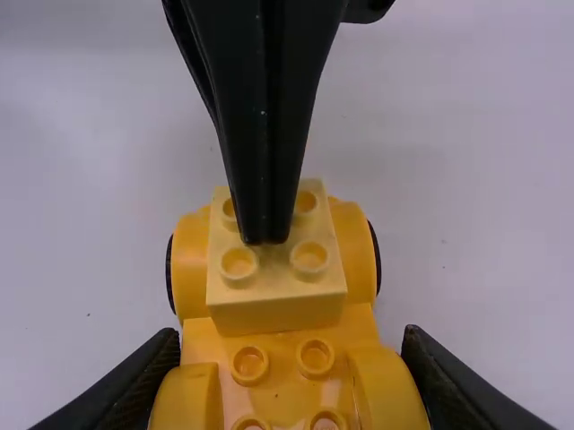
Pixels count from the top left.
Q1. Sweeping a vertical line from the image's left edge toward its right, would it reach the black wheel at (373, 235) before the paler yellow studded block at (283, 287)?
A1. no

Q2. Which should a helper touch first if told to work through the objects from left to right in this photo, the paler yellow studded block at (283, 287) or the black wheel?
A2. the paler yellow studded block

